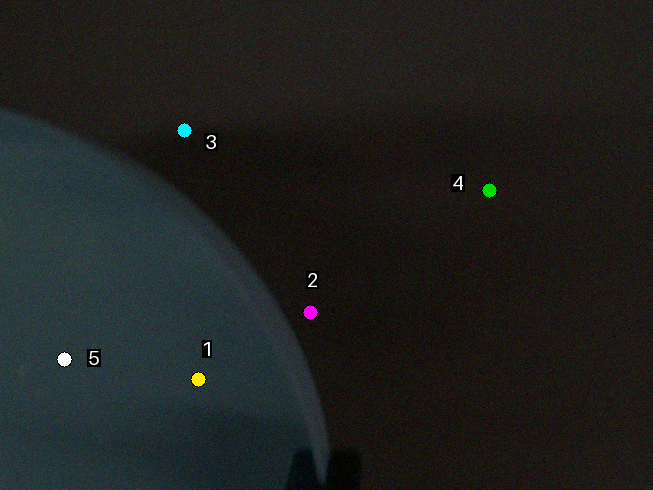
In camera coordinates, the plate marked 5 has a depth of 187 millimetres.
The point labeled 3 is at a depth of 306 millimetres.
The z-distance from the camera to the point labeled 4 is 305 millimetres.
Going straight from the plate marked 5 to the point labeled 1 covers 45 millimetres.
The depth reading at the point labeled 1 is 173 millimetres.
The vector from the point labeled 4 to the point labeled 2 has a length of 113 millimetres.
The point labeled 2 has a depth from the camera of 332 millimetres.
